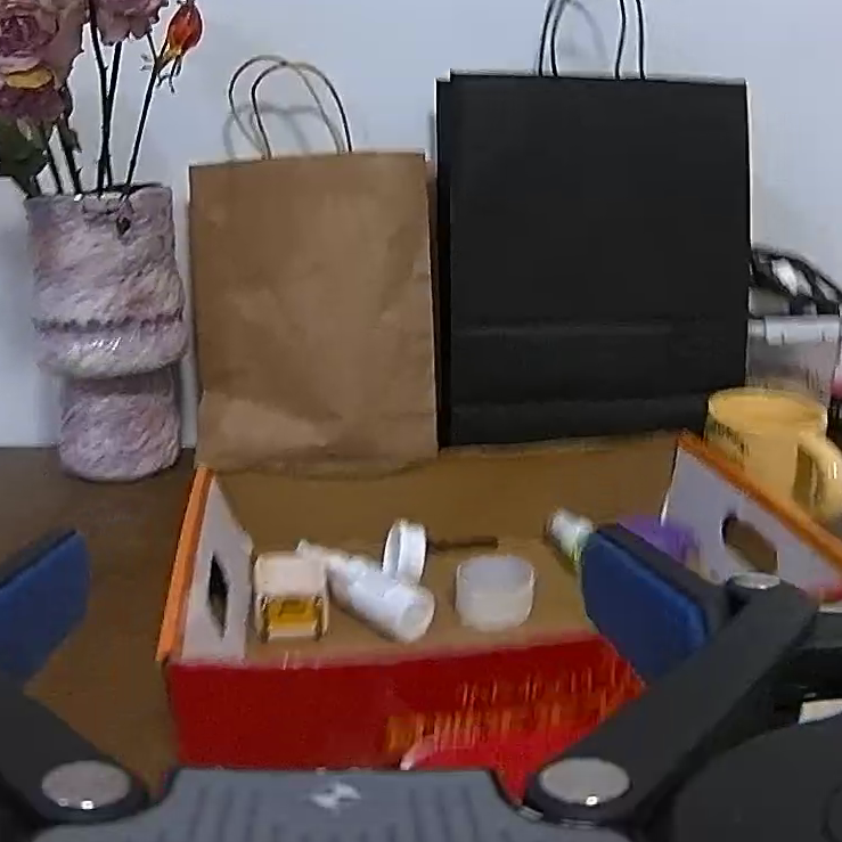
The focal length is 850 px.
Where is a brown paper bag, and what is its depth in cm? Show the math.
Location: (315, 309)
Endpoints: (191, 267), (431, 258)
Size in the image = sqrt((431 - 191)^2 + (267 - 258)^2) = 240 px
Physical size: about 20.6 cm
Depth = focal length * physical size / size in the image = 850 * 20.6 / 240 = 73.0 cm
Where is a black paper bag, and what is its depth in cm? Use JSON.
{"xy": [594, 262], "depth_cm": 64.5}
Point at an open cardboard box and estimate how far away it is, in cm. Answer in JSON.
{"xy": [390, 693], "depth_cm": 31.9}
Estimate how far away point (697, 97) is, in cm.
61.9
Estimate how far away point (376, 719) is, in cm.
32.1
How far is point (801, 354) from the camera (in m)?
0.661
